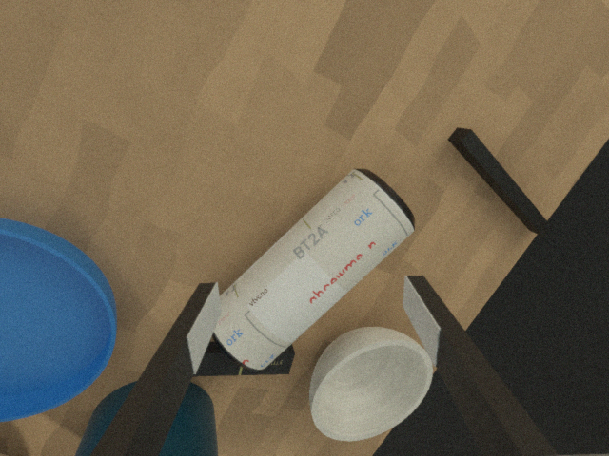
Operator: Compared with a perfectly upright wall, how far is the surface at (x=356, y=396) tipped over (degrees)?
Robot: 38
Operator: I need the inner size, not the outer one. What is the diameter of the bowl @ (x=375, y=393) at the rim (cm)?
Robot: 8.9
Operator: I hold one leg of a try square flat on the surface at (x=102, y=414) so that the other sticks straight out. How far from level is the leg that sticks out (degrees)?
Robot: 3
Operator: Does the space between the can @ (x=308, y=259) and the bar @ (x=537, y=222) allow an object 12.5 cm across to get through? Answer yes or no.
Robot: No
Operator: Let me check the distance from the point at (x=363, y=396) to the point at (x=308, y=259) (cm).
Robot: 16.9
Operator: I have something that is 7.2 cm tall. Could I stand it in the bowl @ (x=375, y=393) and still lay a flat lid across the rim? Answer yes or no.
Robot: No
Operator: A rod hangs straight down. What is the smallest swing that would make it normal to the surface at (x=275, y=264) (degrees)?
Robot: 69
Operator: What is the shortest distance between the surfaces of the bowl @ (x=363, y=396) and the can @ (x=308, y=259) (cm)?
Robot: 3.4
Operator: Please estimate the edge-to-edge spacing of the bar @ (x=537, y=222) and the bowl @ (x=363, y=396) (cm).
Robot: 13.0
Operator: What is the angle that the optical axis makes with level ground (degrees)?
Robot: 62
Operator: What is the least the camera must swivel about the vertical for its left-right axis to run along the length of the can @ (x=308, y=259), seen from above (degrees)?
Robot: 41
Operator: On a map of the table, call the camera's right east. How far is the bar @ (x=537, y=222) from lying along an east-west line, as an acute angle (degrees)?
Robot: 39
